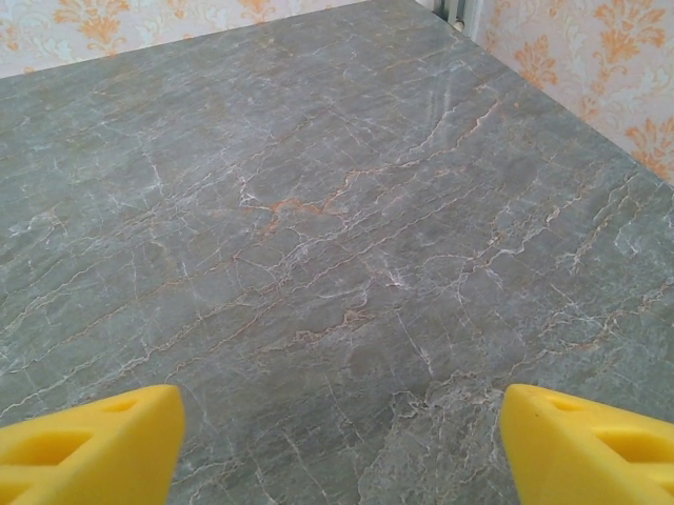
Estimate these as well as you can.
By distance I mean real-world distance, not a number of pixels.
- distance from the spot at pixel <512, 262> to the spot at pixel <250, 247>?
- approximately 13.2 centimetres
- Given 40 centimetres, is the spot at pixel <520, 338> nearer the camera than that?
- yes
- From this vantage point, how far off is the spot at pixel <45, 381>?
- approximately 17.4 centimetres
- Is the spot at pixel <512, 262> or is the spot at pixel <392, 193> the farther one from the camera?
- the spot at pixel <392, 193>
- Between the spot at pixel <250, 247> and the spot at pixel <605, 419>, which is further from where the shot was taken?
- the spot at pixel <250, 247>
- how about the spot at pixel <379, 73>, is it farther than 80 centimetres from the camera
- no
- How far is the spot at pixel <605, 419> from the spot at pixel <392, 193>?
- approximately 17.6 centimetres
